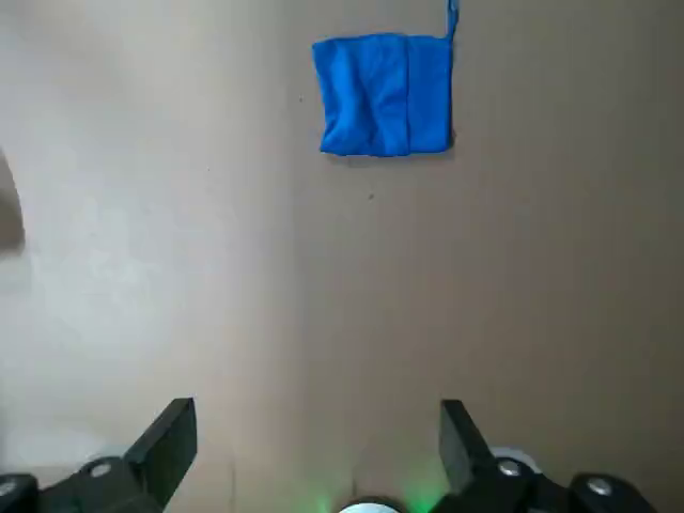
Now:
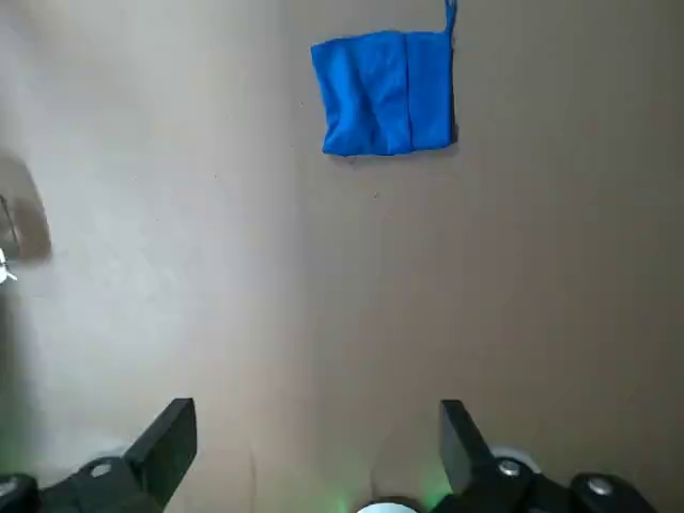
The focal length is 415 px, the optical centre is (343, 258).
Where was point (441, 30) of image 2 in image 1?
[442, 36]
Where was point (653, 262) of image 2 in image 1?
[633, 271]
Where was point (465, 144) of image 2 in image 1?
[463, 148]
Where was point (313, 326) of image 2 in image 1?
[302, 326]
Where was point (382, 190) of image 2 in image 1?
[377, 192]
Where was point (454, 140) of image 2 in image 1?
[452, 144]
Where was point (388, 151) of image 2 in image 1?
[386, 152]
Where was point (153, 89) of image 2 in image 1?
[145, 77]
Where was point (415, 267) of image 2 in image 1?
[406, 269]
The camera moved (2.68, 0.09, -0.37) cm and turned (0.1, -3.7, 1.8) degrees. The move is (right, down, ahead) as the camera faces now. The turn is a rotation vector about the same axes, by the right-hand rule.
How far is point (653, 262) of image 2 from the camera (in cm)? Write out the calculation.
Match in image 1: (633, 271)
Lens distortion: small
Without the rotation = (633, 271) rotated by (-0.1, 3.7, -1.8) degrees = (675, 262)
Parallax in x = 675 - 653 = 22 px
Pixels from centre = 675 - 343 = 332 px
Depth = (focal length * move right - pixels from centre * move ahead) / parallax = (415 * 2.68 - 332 * (-0.37)) / 22 = (1112.2 - (-122.84)) / 22 = 1235.04 / 22 = 56.1 cm
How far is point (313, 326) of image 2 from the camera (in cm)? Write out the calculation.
Match in image 1: (302, 326)
Lens distortion: small
Without the rotation = (302, 326) rotated by (-0.1, 3.7, -1.8) degrees = (331, 327)
Parallax in x = 331 - 313 = 18 px
Pixels from centre = 331 - 343 = -12 px
Depth = (focal length * move right - pixels from centre * move ahead) / parallax = (415 * 2.68 - (-12) * (-0.37)) / 18 = (1112.2 - 4.44) / 18 = 1107.76 / 18 = 61.5 cm
